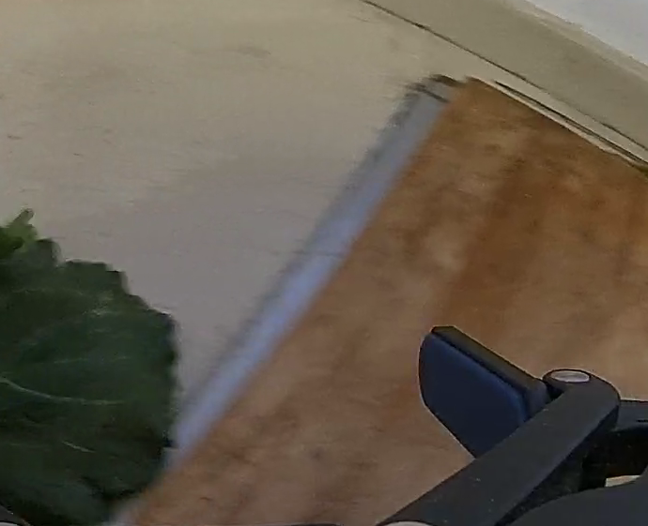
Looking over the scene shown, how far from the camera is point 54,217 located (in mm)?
266

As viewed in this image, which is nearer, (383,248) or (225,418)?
(225,418)

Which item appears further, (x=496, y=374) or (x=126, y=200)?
(x=126, y=200)

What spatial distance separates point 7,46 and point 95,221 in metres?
0.13

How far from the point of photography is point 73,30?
0.34m

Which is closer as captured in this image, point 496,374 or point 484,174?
point 496,374

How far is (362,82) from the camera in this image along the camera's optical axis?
36.8cm

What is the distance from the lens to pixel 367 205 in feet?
0.99

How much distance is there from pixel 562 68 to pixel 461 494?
0.37m

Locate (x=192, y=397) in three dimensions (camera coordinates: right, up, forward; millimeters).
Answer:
(-44, -46, 235)

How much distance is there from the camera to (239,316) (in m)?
0.26

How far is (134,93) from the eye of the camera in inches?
12.68

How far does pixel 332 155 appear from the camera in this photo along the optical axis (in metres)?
0.33

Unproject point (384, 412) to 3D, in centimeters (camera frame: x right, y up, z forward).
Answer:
(2.0, -4.8, 22.3)

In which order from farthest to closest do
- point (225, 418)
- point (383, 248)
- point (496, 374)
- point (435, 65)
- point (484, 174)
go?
point (435, 65) > point (484, 174) > point (383, 248) > point (225, 418) > point (496, 374)

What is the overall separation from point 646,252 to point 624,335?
53 mm

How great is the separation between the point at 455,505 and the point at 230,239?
22.2 centimetres

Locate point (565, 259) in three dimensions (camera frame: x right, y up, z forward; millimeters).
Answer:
(102, 0, 285)

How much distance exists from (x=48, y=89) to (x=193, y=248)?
0.12 metres

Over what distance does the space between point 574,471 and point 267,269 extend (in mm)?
206

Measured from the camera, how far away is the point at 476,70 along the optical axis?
40.2 cm

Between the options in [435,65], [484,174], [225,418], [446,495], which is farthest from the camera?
[435,65]

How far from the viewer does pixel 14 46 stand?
0.32m
